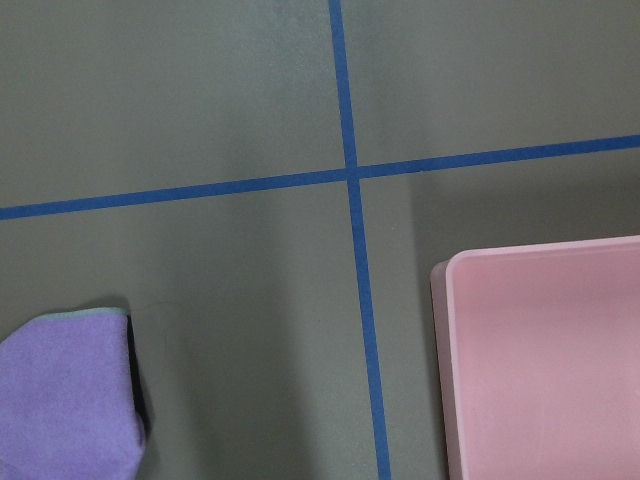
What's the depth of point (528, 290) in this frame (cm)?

About 37.0 centimetres

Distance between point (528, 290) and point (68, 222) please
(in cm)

About 38.6 centimetres

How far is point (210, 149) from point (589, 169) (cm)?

About 31.2 centimetres

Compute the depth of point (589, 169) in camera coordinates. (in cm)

About 37.5 centimetres

